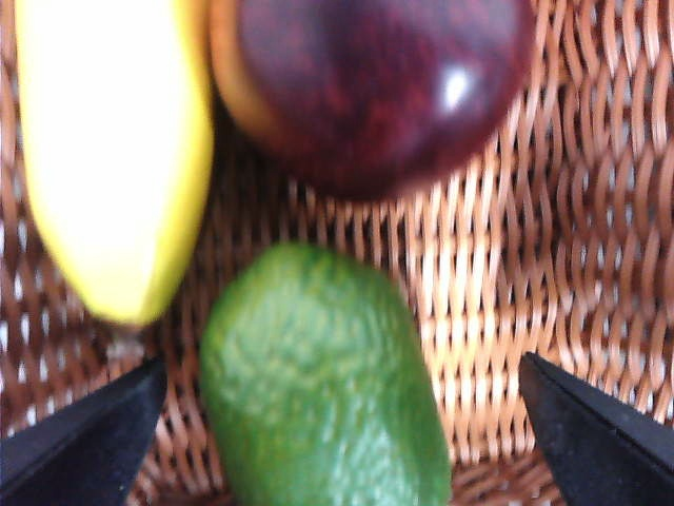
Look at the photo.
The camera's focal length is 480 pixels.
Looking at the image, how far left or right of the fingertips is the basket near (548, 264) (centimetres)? 6.4 centimetres right
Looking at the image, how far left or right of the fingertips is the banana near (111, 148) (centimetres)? 4.9 centimetres left
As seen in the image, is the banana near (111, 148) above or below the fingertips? above
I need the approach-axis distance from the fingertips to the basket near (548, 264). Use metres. 0.037 metres
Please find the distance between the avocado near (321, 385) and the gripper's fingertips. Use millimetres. 27 millimetres
